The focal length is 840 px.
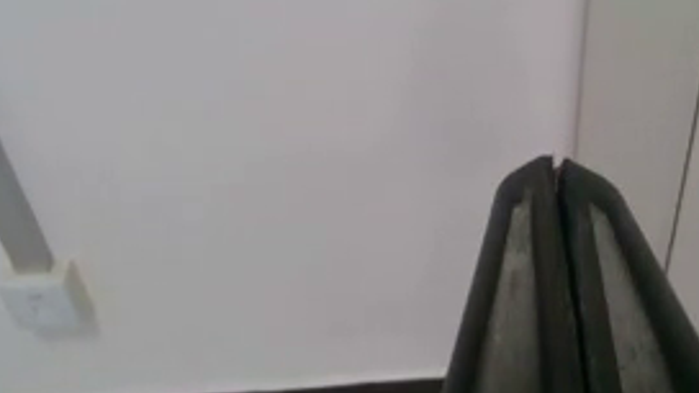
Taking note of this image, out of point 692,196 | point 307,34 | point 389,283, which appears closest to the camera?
point 692,196

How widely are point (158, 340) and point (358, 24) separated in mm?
509

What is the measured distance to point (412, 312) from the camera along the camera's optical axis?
1.072 m

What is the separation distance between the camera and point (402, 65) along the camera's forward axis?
0.843 meters

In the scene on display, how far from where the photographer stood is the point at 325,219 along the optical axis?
0.974 meters

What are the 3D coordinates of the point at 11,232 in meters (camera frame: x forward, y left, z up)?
(0.961, 0.352, -0.040)

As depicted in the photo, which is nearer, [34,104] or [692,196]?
[692,196]

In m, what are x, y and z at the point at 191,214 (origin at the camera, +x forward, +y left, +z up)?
(0.969, 0.169, -0.021)

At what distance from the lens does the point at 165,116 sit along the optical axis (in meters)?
0.887

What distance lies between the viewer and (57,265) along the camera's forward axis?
3.316ft

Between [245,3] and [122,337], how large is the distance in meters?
0.492

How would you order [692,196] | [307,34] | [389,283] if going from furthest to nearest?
[389,283] > [307,34] > [692,196]

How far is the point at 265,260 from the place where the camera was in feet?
3.321

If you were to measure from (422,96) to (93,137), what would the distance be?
33.5 cm

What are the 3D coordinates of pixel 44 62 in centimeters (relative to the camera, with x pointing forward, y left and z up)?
(85.2, 28.1, 12.5)

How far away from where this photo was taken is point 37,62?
2.796 ft

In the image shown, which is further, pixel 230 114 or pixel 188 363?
pixel 188 363

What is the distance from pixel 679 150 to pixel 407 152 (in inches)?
16.10

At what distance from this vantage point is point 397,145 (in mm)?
905

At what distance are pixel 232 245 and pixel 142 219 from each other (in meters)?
0.100

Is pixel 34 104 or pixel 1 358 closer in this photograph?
pixel 34 104

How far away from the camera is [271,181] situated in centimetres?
93.9

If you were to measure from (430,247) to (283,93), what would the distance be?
0.264m
